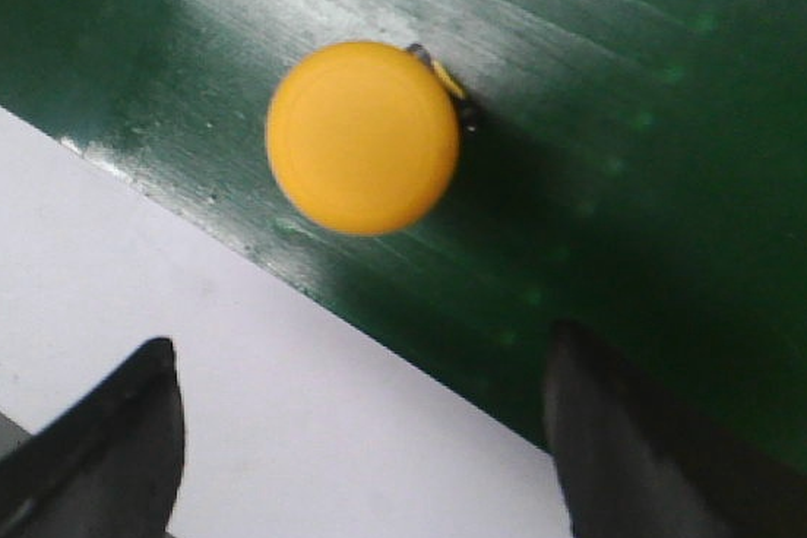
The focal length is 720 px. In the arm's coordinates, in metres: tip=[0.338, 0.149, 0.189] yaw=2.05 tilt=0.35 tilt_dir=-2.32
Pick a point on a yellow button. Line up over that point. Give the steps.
Yellow button: pixel (361, 129)
Going straight down, the gripper lands at: (411, 284)
Gap right in the picture ≈ -0.004 m
Gap up in the picture ≈ 0.044 m
Picture right, in the arm's axes = (cos(yaw), sin(yaw)) = (cos(2.05), sin(2.05)) = (-0.461, 0.887)
Picture up, in the arm's axes = (-sin(yaw), cos(yaw)) = (-0.887, -0.461)
Move = gap right × picture right + gap up × picture up = -0.004 × (-0.461, 0.887) + 0.044 × (-0.887, -0.461) = (-0.037, -0.024) m
Target = tip + move = (0.338, 0.149) + (-0.037, -0.024) = (0.301, 0.125) m
Distance to move = √((-0.037)² + (-0.024)²) = 0.044 m
Already lined up (within 0.02 m)? 0.044 ≥ 0.02, so no
